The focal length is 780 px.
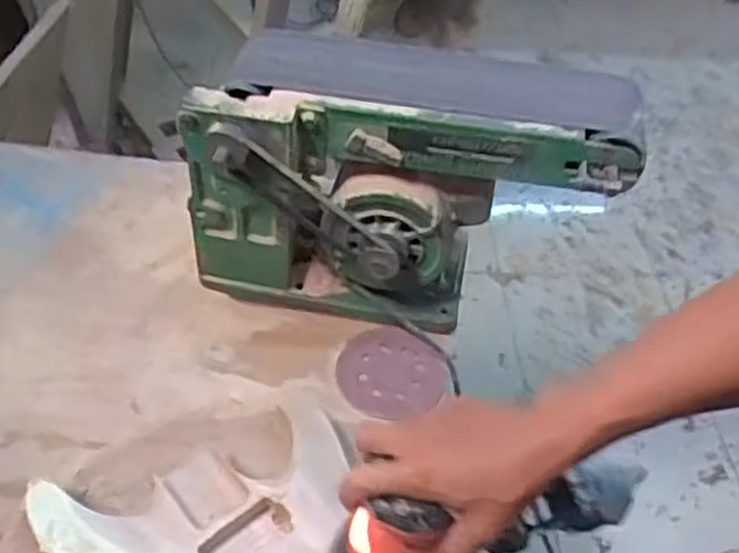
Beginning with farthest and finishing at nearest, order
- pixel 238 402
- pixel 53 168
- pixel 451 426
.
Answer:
pixel 53 168 → pixel 238 402 → pixel 451 426

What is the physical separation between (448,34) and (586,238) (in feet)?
2.533

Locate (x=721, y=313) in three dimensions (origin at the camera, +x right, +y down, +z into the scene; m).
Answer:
(0.218, 0.023, 0.483)

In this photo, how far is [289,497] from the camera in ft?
2.288

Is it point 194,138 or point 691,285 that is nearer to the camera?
point 194,138

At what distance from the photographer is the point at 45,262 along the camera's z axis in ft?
3.035

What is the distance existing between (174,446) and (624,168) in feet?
1.687

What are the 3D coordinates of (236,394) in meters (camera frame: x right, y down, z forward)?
(-0.142, 0.126, 0.834)

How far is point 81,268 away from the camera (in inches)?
36.70

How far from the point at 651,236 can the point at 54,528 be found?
183.0 centimetres

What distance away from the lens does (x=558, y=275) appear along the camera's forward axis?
2.029m

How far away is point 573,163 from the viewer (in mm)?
739

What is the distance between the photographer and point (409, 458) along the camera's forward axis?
0.542 m

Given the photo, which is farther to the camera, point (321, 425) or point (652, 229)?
point (652, 229)

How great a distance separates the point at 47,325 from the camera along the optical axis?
88.4cm

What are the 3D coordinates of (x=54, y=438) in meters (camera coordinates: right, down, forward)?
(-0.313, 0.161, 0.777)

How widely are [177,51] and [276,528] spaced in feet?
5.561

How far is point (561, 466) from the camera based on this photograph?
1.681 ft

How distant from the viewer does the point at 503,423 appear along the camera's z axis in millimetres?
542

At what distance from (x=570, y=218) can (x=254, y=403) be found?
56.06 inches

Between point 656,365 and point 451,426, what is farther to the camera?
point 451,426

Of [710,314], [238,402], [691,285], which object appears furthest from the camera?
[691,285]

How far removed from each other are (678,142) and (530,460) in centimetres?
211.8
